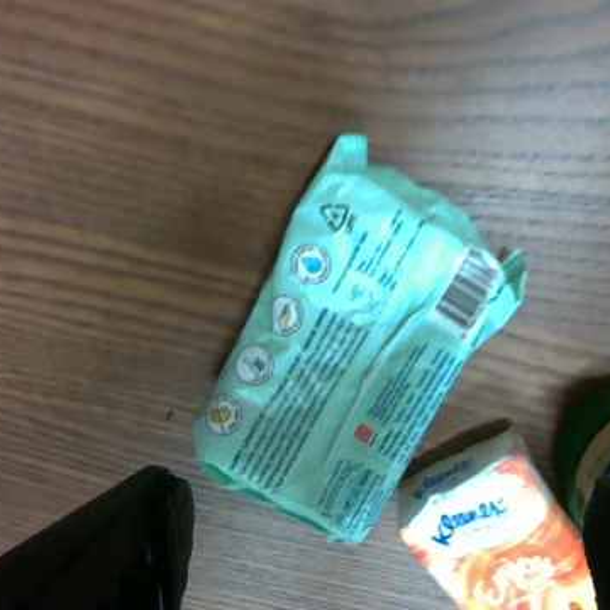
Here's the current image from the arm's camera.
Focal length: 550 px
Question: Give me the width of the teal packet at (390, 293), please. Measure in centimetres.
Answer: 6.8 cm

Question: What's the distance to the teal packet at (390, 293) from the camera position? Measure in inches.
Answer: 7.0 in

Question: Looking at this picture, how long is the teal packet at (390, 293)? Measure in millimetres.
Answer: 115 mm

